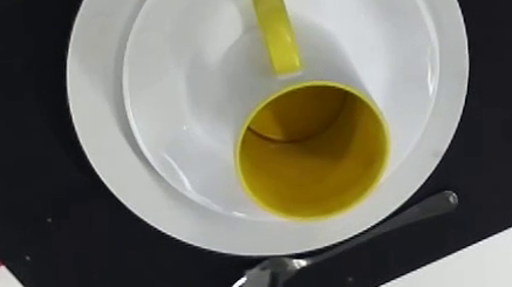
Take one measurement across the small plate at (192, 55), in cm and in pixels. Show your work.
Real span ~ 18.9 cm
Edge pixels: (130, 123), (427, 11)
Span in pixels = sqrt((427 - 130)**2 + (123 - 11)**2) = 317 px
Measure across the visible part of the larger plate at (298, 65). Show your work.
Real span ~ 23.9 cm
Edge pixels: (68, 91), (466, 47)
Span in pixels = sqrt((466 - 68)**2 + (91 - 47)**2) = 400 px
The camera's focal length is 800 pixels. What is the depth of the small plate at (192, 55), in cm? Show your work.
Distance from the camera = focal length * real span / span in pixels = 800 * 18.9 / 317 = 47.7 cm
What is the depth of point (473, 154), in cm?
56.6
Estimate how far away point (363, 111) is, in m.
0.46
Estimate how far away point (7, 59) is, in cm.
47.4
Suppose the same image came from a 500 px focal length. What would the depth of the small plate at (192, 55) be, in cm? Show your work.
Distance from the camera = focal length * real span / span in pixels = 500 * 18.9 / 317 = 29.8 cm
